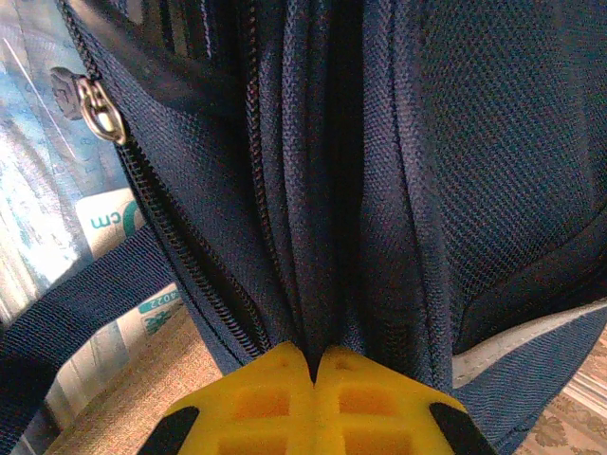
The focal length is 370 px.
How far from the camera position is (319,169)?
0.249 ft

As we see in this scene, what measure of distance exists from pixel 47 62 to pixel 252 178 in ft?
0.299

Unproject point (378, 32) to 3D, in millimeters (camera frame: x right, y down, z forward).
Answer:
(13, -35, 65)

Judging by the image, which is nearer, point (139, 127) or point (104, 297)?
point (139, 127)

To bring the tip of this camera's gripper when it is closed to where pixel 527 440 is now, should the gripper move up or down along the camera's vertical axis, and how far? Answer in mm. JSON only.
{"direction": "down", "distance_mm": 401}

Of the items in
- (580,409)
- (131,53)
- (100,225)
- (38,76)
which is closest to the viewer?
(131,53)

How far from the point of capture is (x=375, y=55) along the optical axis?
6.6 cm

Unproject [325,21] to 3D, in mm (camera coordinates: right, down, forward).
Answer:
(3, -37, 65)

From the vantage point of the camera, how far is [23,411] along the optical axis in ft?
0.438

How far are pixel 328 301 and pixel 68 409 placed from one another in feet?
0.494

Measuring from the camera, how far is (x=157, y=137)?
76 mm

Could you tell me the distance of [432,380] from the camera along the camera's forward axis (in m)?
0.089

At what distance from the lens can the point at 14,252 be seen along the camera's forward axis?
13.2 cm

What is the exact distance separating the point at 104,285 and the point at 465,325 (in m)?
0.131

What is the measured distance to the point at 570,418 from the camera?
75.0 cm

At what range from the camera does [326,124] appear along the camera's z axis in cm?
7.5

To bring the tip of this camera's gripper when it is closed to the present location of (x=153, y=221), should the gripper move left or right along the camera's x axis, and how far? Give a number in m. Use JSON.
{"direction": "left", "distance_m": 0.040}

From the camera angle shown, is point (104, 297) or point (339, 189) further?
point (104, 297)

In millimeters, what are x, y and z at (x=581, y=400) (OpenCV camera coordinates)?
(571, 358, 759)

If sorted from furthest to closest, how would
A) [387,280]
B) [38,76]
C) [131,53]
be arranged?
[38,76] → [387,280] → [131,53]

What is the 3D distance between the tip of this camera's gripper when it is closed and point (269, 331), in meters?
0.014

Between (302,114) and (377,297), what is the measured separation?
0.045 m

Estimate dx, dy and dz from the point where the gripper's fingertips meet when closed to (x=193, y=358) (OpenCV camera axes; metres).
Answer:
(-0.056, 0.028, 0.081)

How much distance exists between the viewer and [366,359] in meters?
0.080

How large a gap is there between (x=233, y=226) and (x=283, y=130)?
0.025 metres

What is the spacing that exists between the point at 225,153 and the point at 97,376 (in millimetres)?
144
